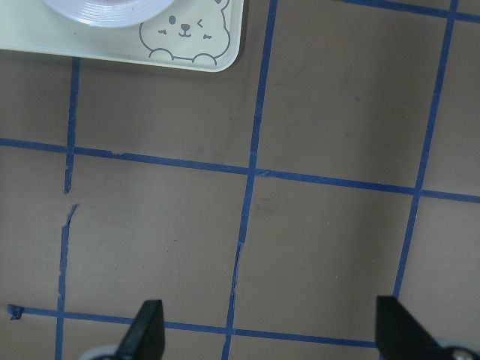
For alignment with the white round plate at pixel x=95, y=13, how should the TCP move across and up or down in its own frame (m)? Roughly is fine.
0.20 meters left and 0.24 meters up
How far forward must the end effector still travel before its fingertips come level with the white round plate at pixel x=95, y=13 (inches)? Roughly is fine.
12 inches
